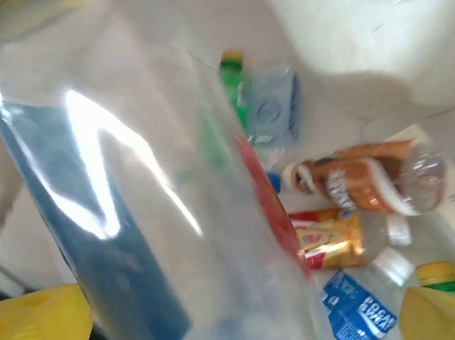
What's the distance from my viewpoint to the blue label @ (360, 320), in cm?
28.0
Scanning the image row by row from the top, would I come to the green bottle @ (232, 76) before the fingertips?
yes
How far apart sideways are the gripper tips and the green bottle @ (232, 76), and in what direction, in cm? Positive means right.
-1.7
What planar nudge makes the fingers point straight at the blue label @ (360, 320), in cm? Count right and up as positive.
[+9.2, -15.6]
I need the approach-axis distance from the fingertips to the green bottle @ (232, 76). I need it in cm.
38.2
